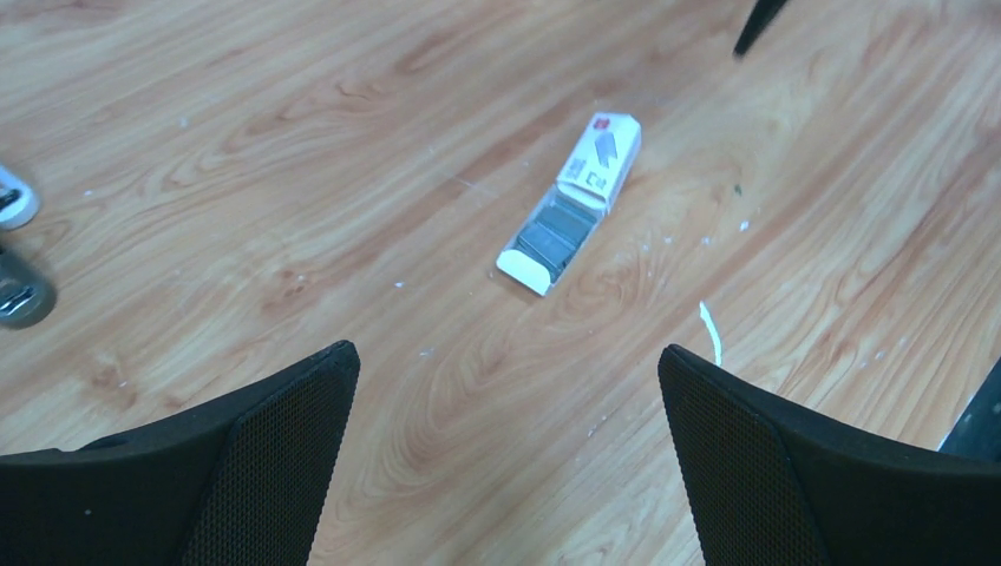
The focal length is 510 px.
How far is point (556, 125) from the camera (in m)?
0.316
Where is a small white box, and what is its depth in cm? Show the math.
Location: (571, 211)
Edge pixels: (553, 184), (604, 218)
Apparent span = sqrt((604 - 553)**2 + (218 - 184)**2) = 61 px
True span ~ 3.3 cm
Distance = focal length * true span / apparent span = 510 * 3.3 / 61 = 27.6 cm
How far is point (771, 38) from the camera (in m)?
0.361
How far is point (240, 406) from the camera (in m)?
0.093
